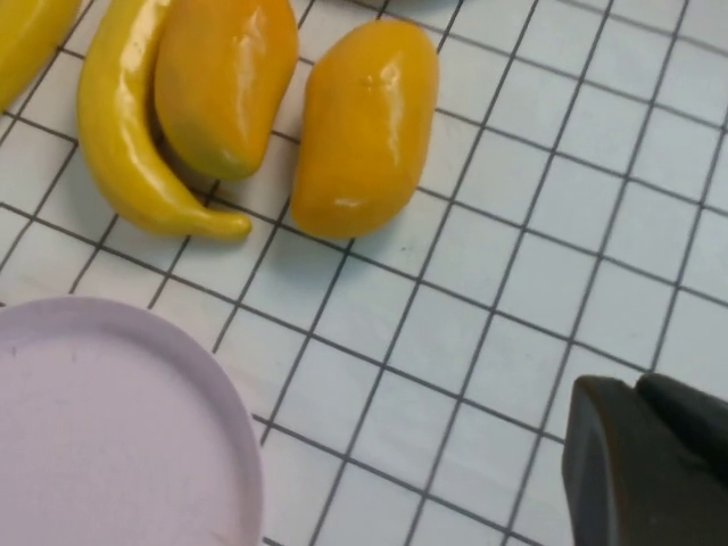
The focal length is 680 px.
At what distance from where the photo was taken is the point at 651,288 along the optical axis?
343 millimetres

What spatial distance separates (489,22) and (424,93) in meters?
0.097

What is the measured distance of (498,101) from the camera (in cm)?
37.7

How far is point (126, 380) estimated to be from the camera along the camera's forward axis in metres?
0.340

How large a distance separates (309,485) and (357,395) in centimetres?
4.7

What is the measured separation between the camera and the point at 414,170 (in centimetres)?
32.3

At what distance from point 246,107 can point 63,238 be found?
12.6 cm

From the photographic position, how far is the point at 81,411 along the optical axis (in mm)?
339

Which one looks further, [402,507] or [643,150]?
[643,150]

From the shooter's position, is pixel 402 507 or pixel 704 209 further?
pixel 704 209

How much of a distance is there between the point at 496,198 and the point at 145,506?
0.231 m

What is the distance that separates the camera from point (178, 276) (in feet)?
1.165

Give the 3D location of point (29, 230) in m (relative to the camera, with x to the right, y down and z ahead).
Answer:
(-0.176, -0.028, 0.368)

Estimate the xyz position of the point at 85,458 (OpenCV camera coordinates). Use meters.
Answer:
(-0.132, 0.085, 0.333)

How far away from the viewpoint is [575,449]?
108 millimetres

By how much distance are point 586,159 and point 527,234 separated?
0.053 m

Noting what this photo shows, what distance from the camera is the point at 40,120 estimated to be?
0.388m

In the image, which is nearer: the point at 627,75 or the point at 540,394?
the point at 540,394

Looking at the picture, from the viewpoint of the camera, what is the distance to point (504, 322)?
34.1cm

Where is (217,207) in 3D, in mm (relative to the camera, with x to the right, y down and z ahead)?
(-75, -40, 365)

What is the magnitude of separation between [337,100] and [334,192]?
0.143 feet
